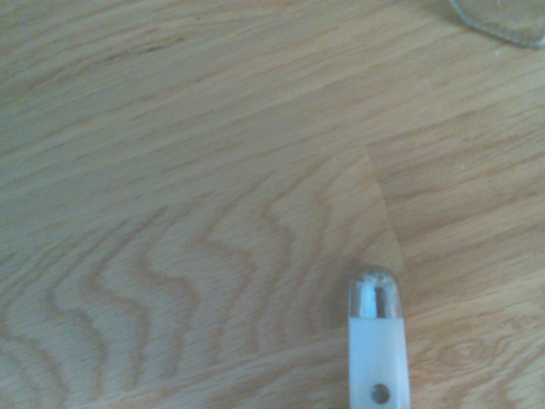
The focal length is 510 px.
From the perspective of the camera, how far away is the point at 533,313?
0.15 metres

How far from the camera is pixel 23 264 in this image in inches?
6.62

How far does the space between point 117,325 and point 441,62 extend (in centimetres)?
13.1

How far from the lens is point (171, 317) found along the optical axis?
16.1 centimetres

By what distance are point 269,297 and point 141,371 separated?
45 mm

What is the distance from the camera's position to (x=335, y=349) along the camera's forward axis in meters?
0.15

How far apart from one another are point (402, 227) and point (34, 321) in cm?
11.9

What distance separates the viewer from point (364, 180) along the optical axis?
0.16 meters

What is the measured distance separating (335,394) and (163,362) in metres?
0.05

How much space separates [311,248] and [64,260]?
7.9 centimetres

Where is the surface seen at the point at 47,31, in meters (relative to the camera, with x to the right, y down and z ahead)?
(-0.078, -0.058, 0.179)

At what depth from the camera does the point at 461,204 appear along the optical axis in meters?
0.16

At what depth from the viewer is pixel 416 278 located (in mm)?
156

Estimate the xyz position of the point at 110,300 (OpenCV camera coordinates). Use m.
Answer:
(-0.052, 0.032, 0.164)

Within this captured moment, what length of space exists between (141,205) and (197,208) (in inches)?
0.73

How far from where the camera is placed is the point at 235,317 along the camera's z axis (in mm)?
160

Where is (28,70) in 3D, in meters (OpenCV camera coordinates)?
(-0.084, -0.044, 0.178)

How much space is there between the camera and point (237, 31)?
173 millimetres
